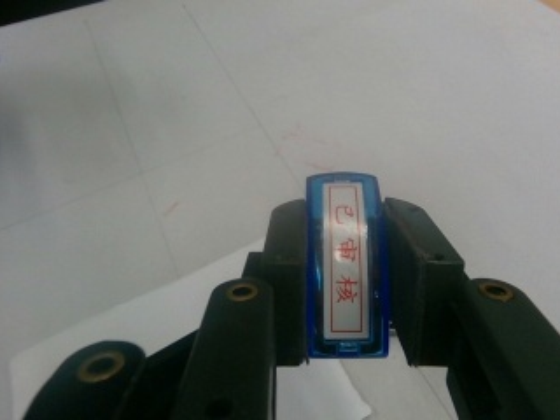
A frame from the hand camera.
1. What is the distance between the camera and the stamp at x=345, y=263?
It's roughly 84 mm from the lens.
2. Tell me the distance from the viewpoint to the spot at x=202, y=65.
It's 334 mm away.
3. Let me check the distance from the spot at x=557, y=77 to the stamp at x=345, y=263.
Roughly 311 mm.
